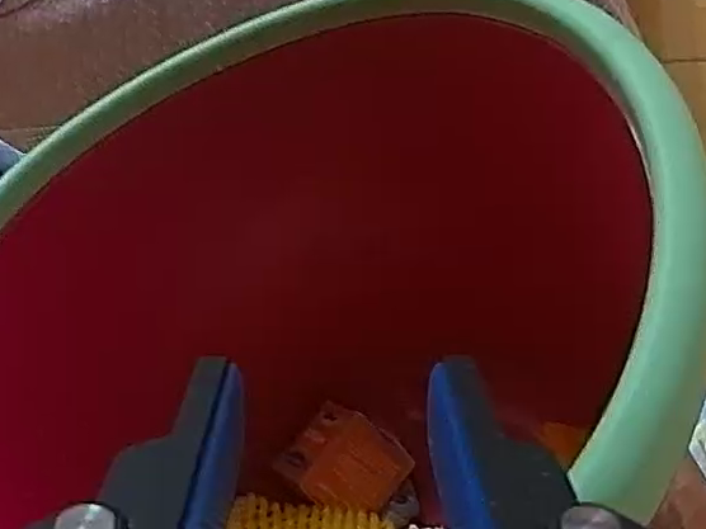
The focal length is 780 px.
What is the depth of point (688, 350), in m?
0.14
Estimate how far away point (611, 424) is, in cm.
12.9
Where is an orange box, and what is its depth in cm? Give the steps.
Location: (344, 461)
Endpoints: (313, 502), (378, 428)
Apparent size = sqrt((378 - 313)^2 + (502 - 428)^2) = 98 px
True size ≈ 4.9 cm
Distance from the camera = focal length * true size / apparent size = 780 * 4.9 / 98 = 39.0 cm
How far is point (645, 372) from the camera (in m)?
0.13
